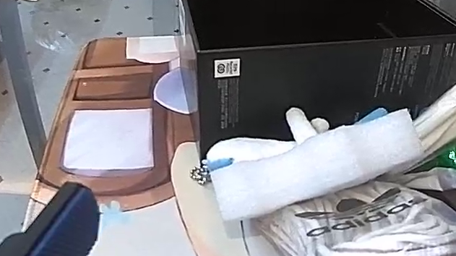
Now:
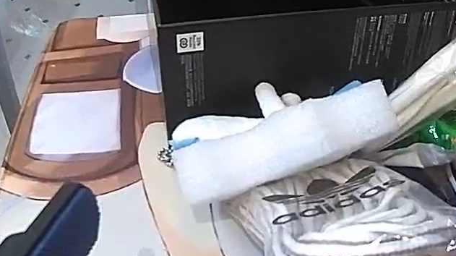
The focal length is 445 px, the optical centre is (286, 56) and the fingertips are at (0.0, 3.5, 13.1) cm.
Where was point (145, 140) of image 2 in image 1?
[177, 159]
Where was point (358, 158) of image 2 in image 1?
[383, 180]
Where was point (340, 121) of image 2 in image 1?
[370, 147]
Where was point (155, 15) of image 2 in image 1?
[192, 40]
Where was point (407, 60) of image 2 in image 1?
[429, 88]
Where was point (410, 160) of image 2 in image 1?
[431, 183]
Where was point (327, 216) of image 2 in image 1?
[357, 229]
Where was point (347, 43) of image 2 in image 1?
[373, 72]
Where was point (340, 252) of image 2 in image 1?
out of view
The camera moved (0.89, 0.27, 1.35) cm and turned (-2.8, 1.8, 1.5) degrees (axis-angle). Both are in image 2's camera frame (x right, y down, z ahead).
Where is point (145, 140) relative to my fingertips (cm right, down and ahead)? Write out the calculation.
In image 1: (177, 159)
Lens distortion: too large to triangulate
Depth by eye ≈ 23.9 cm
Right of the camera ≈ -7.9 cm
Down from the camera ≈ 4.7 cm
Offset = (right, down, depth) - fingertips = (-7.9, 4.7, 23.9) - (0.0, 3.5, 13.1) = (-7.9, 1.2, 10.8) cm
Between the fingers? no
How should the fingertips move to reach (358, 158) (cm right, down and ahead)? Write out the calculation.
In image 1: (383, 180)
Lens distortion: too large to triangulate
Depth by eye ≈ 17.7 cm
Right of the camera = (x - centre x) · depth / focal length = (358 - 286) · 17.7 / 445 = 2.9 cm
Down from the camera = (y - centre y) · depth / focal length = (158 - 56) · 17.7 / 445 = 4.1 cm
Offset = (right, down, depth) - fingertips = (2.9, 4.1, 17.7) - (0.0, 3.5, 13.1) = (2.9, 0.6, 4.6) cm
Between the fingers? no
